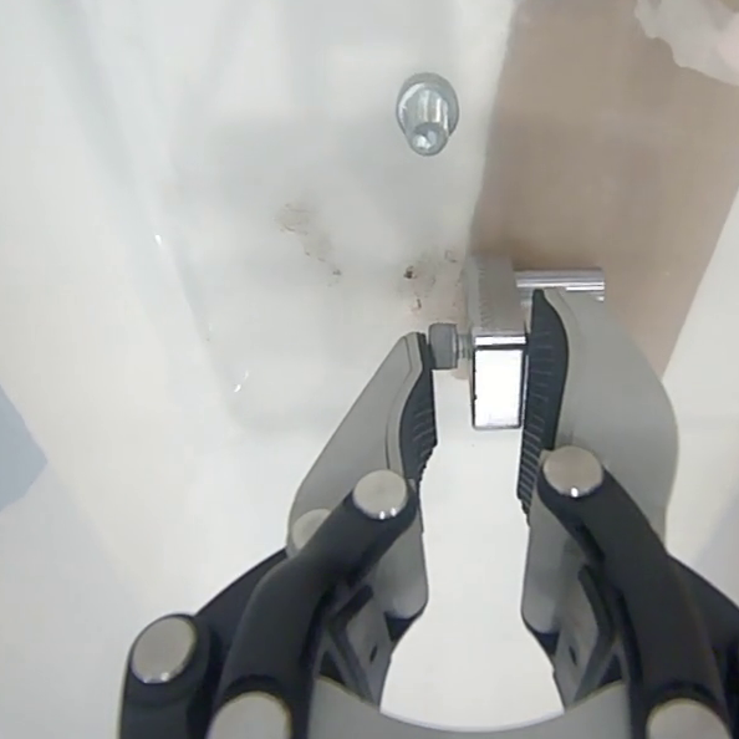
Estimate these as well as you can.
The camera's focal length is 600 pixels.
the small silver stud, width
13 mm
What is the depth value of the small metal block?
125 mm
